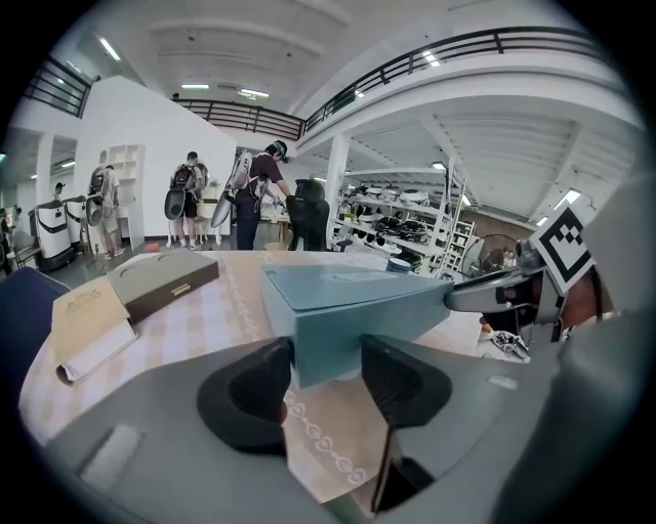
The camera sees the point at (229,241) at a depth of 2920 mm.
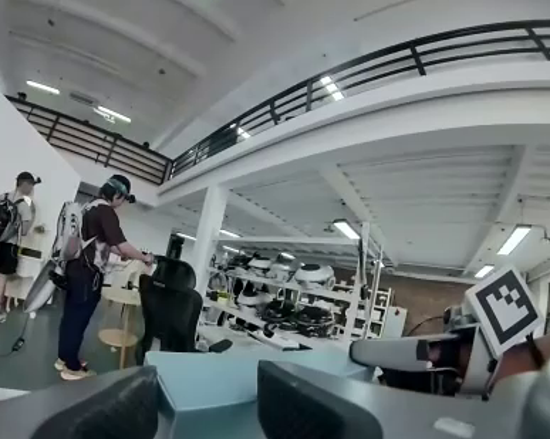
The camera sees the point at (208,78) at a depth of 5028 mm.
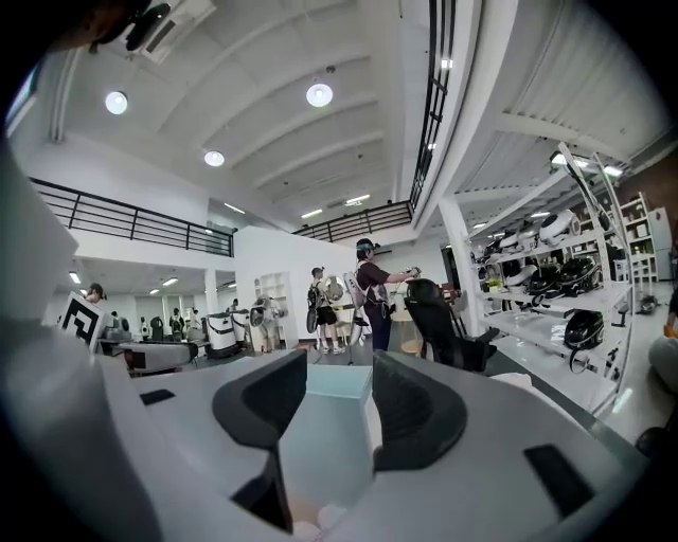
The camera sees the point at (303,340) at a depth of 3812 mm.
